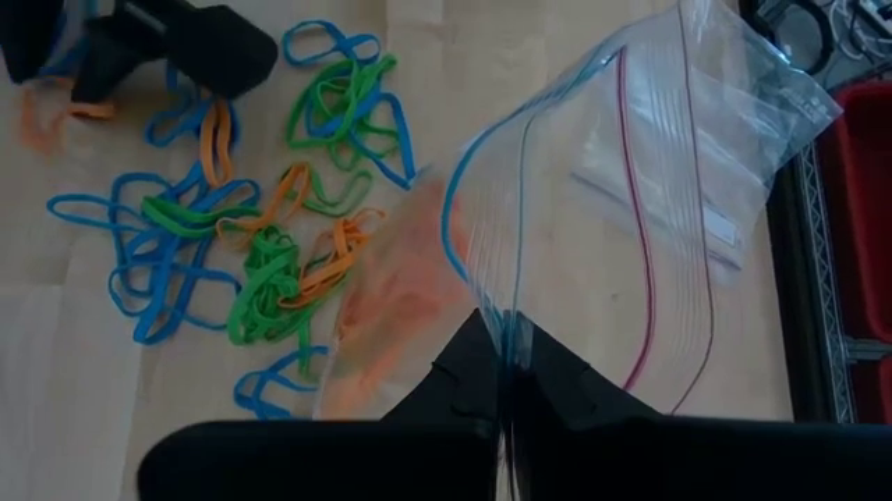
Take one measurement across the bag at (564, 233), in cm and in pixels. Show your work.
True size ~ 25.1 cm
Edge pixels: (435, 166), (714, 313)
Size in pixels = sqrt((714 - 435)**2 + (313 - 166)**2) = 315 px
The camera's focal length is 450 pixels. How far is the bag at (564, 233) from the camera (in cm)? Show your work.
Depth = focal length * true size / size in pixels = 450 * 25.1 / 315 = 35.9 cm
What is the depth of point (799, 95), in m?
0.40
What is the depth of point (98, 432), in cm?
24.1
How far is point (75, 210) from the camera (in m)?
0.26
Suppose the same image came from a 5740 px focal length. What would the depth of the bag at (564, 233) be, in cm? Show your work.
Depth = focal length * true size / size in pixels = 5740 * 25.1 / 315 = 457.4 cm
